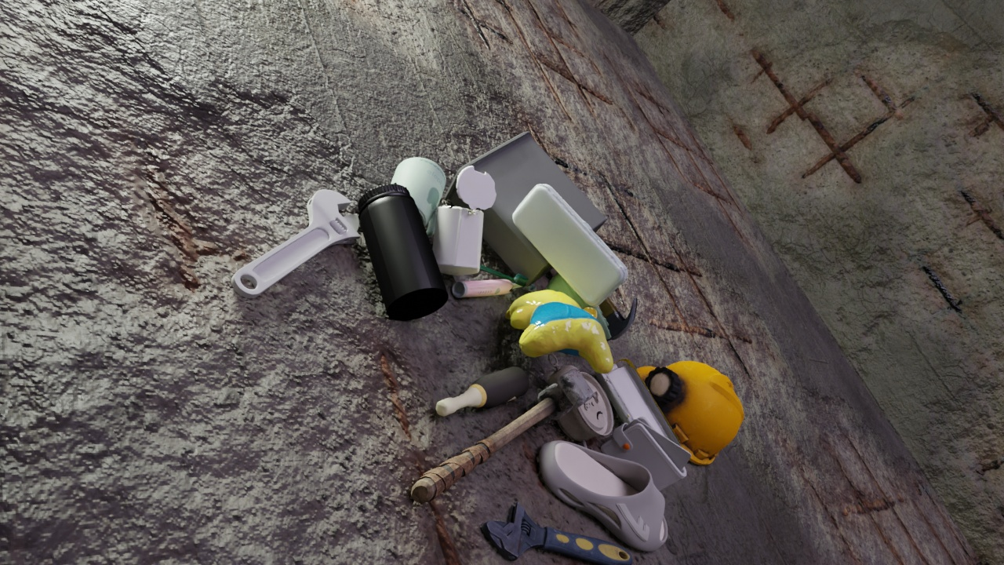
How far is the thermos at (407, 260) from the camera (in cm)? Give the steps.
Opposite edges: (380, 186), (421, 317)
Actual size across the view ~ 19.3 cm
Apparent size = sqrt((421 - 380)**2 + (317 - 186)**2) = 137 px
Focal length ~ 720 px
Distance = focal length * actual size / apparent size = 720 * 19.3 / 137 = 101.4 cm
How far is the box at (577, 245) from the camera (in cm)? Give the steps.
Opposite edges: (525, 196), (612, 293)
Actual size across the view ~ 21.4 cm
Apparent size = sqrt((612 - 525)**2 + (293 - 196)**2) = 130 px
Distance = focal length * actual size / apparent size = 720 * 21.4 / 130 = 118.5 cm
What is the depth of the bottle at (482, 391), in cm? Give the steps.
Opposite edges: (435, 410), (528, 375)
Actual size across the view ~ 13.6 cm
Apparent size = sqrt((528 - 435)**2 + (410 - 375)**2) = 99 px
Distance = focal length * actual size / apparent size = 720 * 13.6 / 99 = 98.9 cm
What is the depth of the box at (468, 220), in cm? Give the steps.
Opposite edges: (473, 166), (448, 275)
Actual size across the view ~ 17.2 cm
Apparent size = sqrt((473 - 448)**2 + (275 - 166)**2) = 112 px
Distance = focal length * actual size / apparent size = 720 * 17.2 / 112 = 110.6 cm
